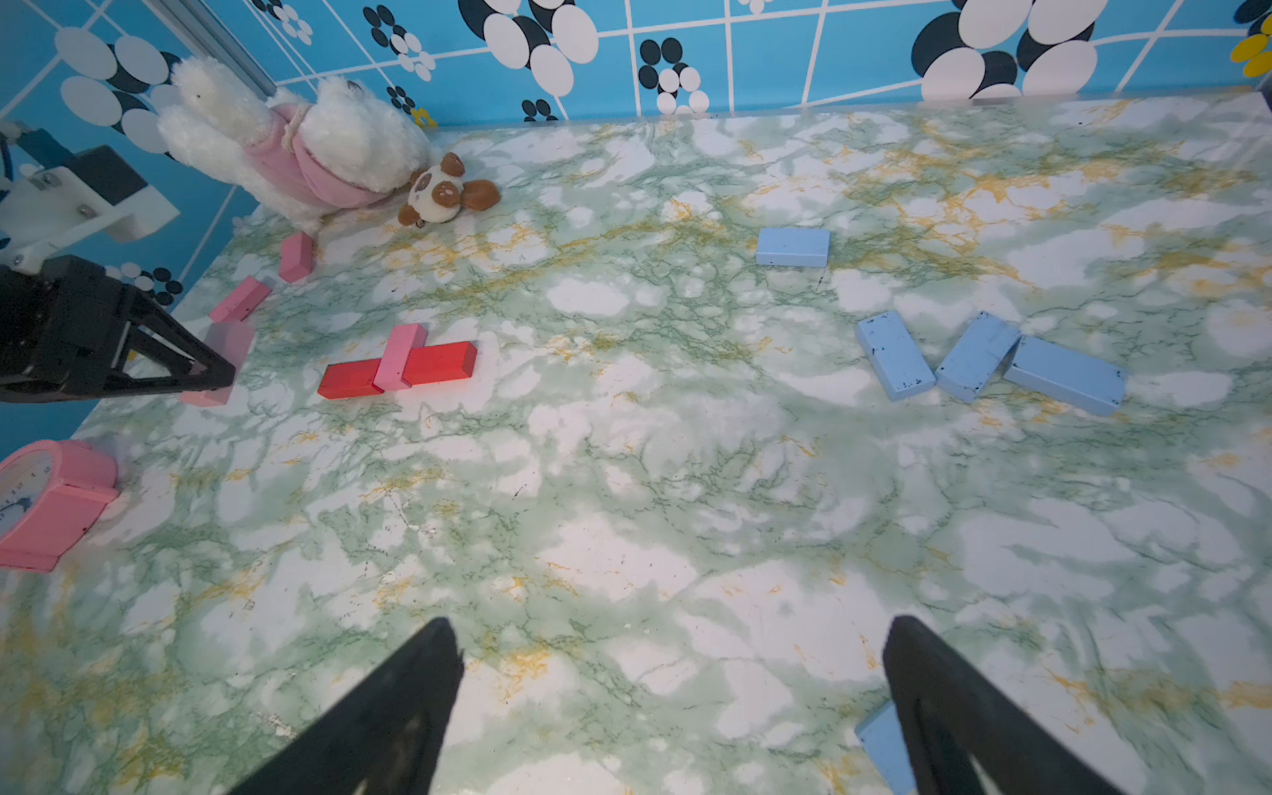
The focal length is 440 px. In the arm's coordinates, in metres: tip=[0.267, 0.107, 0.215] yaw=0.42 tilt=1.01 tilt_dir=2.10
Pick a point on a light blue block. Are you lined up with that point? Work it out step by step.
Light blue block: at (987, 340)
Spot straight below the gripper: (719, 661)
Error right in the picture ≈ 0.199 m
Error up in the picture ≈ 0.183 m
Picture right, in the arm's axes = (cos(yaw), sin(yaw)) = (cos(0.42), sin(0.42)) = (0.913, 0.408)
Picture up, in the arm's axes = (-sin(yaw), cos(yaw)) = (-0.408, 0.913)
Move = error right · picture right + error up · picture up = 0.199 · (0.913, 0.408) + 0.183 · (-0.408, 0.913) = (0.107, 0.248) m
New position = tip + move = (0.267, 0.107) + (0.107, 0.248) = (0.374, 0.355) m
Length of the move = √(0.107² + 0.248²) = 0.270 m
Lined up (within 0.02 m)? 0.270 ≥ 0.02, so no
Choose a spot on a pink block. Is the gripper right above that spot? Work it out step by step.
Pink block: at (408, 335)
Spot straight below the gripper: (719, 661)
Error right in the picture ≈ -0.280 m
Error up in the picture ≈ 0.252 m
Picture right, in the arm's axes = (cos(yaw), sin(yaw)) = (cos(0.42), sin(0.42)) = (0.913, 0.408)
Picture up, in the arm's axes = (-sin(yaw), cos(yaw)) = (-0.408, 0.913)
Move = error right · picture right + error up · picture up = -0.280 · (0.913, 0.408) + 0.252 · (-0.408, 0.913) = (-0.358, 0.116) m
New position = tip + move = (0.267, 0.107) + (-0.358, 0.116) = (-0.091, 0.223) m
Length of the move = √((-0.358)² + 0.116²) = 0.376 m
Lined up (within 0.02 m)? 0.376 ≥ 0.02, so no
